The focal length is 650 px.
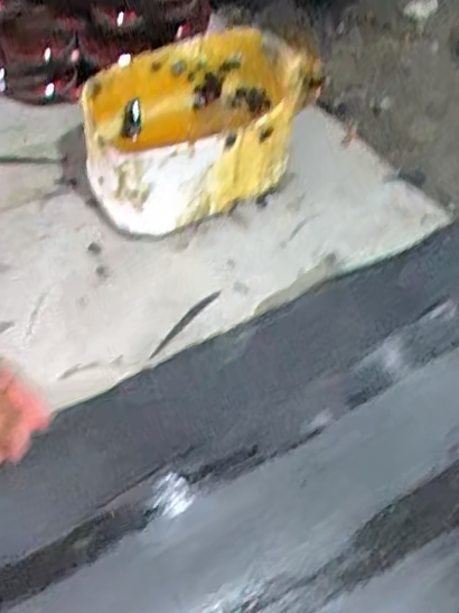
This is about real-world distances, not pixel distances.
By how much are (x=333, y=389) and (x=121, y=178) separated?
24.8cm

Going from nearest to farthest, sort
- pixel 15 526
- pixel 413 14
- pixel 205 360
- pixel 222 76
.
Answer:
pixel 15 526, pixel 205 360, pixel 222 76, pixel 413 14

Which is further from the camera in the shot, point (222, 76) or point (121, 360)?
point (222, 76)

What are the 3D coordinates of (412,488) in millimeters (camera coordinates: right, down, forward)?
(146, 144, 515)

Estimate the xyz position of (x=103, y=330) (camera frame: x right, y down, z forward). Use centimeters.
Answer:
(-11.0, 2.1, 56.6)

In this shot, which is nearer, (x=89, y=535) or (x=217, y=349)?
(x=89, y=535)

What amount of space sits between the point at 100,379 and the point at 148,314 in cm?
7.2

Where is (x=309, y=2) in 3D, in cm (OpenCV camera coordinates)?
(9.4, -35.8, 80.5)

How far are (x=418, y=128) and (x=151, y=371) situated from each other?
0.427m

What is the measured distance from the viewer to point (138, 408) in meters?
0.520

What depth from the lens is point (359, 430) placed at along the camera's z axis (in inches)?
21.07

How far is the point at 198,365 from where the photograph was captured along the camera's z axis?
21.58 inches

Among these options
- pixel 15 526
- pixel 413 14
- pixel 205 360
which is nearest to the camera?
pixel 15 526

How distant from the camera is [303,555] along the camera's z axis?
47.7cm

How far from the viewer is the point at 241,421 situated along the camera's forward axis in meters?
0.522

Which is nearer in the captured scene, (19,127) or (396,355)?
(396,355)

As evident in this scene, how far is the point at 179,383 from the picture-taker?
1.759 ft

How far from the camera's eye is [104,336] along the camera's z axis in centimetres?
56.2

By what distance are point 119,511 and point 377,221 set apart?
37.6cm

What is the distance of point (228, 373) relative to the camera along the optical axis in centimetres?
54.6

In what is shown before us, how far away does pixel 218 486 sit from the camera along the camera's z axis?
1.620 feet

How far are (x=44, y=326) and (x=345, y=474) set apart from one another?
0.286 m

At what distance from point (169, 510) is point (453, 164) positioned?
48.6cm
